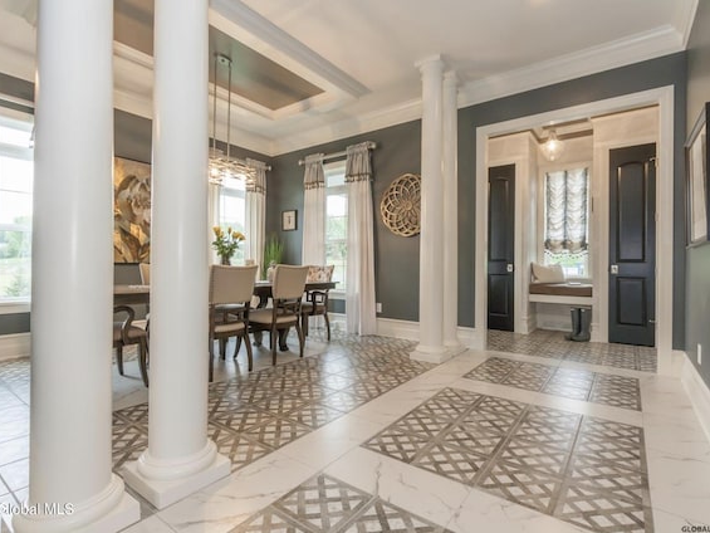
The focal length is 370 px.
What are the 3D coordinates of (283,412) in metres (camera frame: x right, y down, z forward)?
(-0.48, 0.97, 2.45)

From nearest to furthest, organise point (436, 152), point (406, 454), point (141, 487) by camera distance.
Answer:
point (141, 487) → point (406, 454) → point (436, 152)

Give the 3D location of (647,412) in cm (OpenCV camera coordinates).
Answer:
(196, 98, 251)

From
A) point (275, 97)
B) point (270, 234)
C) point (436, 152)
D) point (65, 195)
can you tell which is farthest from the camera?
point (270, 234)

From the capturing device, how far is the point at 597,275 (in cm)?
503

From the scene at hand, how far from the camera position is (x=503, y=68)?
4.03 metres

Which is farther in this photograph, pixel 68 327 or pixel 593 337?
pixel 593 337

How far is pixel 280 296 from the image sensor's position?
11.9 ft

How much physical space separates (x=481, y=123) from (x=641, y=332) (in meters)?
3.21

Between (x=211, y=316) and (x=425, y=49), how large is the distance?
3.26 metres

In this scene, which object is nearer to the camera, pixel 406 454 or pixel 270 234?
pixel 406 454

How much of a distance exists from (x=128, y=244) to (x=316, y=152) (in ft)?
9.84

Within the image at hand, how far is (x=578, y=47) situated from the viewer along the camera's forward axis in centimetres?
362

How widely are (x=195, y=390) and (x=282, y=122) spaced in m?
4.65

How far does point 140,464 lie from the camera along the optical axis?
5.26ft

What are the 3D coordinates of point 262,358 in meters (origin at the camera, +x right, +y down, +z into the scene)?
(-0.97, 0.96, 3.83)

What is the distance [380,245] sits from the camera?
5.30m

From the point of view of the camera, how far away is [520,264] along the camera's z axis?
561 cm

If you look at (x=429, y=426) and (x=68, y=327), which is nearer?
(x=68, y=327)

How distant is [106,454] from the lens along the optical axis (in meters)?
1.35

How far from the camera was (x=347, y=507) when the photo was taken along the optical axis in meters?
1.51

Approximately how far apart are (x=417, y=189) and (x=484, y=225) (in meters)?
0.99

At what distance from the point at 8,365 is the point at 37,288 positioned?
10.5 ft
